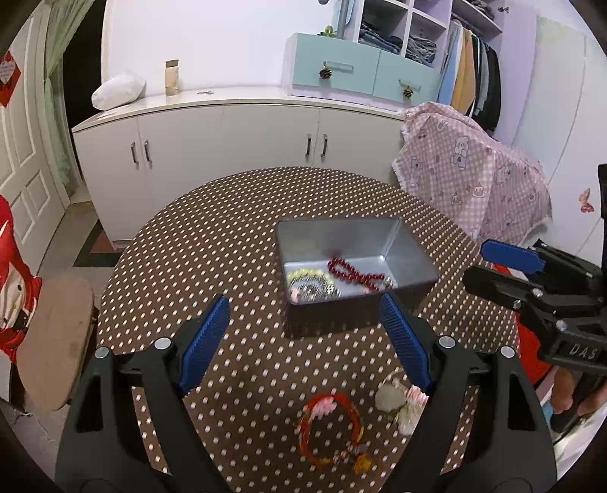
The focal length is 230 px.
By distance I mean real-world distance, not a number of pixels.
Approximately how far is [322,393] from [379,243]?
181 mm

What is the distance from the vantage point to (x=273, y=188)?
389 millimetres

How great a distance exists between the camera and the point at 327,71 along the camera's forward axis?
0.777 meters

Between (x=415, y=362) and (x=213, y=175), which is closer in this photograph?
(x=415, y=362)

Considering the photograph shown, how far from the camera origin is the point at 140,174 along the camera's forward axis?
0.819 m

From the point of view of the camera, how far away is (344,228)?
0.244m

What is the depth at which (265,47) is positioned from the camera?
3.099 ft

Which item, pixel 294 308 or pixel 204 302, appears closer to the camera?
pixel 294 308

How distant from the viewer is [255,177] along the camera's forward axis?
0.410 m

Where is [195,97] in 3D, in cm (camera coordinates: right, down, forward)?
(-45.4, -57.3, 78.0)

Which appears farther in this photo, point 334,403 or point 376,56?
point 376,56

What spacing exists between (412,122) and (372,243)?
0.909m

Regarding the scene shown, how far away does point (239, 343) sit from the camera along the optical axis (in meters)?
0.189

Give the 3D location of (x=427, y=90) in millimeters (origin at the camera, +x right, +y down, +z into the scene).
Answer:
(604, -713, 874)

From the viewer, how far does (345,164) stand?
39.57 inches

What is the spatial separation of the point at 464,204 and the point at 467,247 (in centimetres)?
48.7

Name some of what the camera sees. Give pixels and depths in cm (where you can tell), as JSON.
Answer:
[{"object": "brown dotted table", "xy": [213, 243], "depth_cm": 27.7}, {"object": "pale bead bracelet", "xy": [304, 274]}, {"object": "dark red bead bracelet", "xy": [353, 274]}, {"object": "silver tin box", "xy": [412, 262], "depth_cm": 23.0}, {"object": "round stool", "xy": [53, 341]}, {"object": "pink checked cloth", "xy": [470, 182], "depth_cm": 67.4}]

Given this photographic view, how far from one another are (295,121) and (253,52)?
597mm
